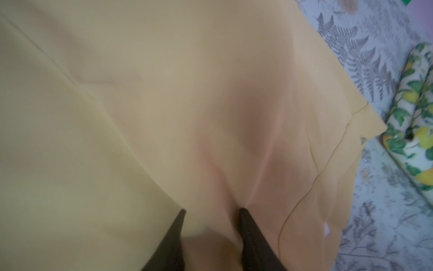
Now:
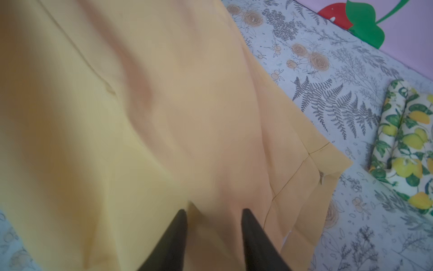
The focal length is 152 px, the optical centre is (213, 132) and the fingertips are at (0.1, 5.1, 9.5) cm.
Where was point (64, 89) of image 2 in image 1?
out of view
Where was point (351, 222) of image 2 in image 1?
[356, 195]
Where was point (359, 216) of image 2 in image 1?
[364, 189]
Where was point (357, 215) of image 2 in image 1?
[363, 188]
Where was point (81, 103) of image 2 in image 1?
out of view
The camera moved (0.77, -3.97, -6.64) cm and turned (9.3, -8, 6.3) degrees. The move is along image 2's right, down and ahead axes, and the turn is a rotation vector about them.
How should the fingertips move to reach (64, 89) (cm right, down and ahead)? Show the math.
In image 1: out of view, so can't triangulate
Depth ≈ 8.5 cm
Right of the camera ≈ -8.4 cm
Down from the camera ≈ -2.2 cm
Offset = (right, down, depth) - fingertips = (-8.4, -2.2, 8.5) - (0.1, 5.1, 9.5) = (-8.5, -7.3, -1.0) cm
Between the fingers? no
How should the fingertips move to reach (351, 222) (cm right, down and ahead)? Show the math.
In image 1: (356, 195)
Lens distortion: small
Without the rotation = (356, 195) rotated by (-9.3, 8, -6.3) degrees = (428, 218)
Disparity in x = 428 - 351 = 77 px
Pixels from centre = 428 - 213 = 215 px
Depth = (focal length · move right - pixels from centre · move ahead) / disparity = (152 · 0.77 - 215 · (-6.64)) / 77 = (117.04 - (-1427.6)) / 77 = 1544.64 / 77 = 20.1 cm
Right of the camera ≈ 18.2 cm
Down from the camera ≈ 11.1 cm
Offset = (right, down, depth) - fingertips = (18.2, 11.1, 20.1) - (0.1, 5.1, 9.5) = (18.1, 6.0, 10.6) cm
Between the fingers? no
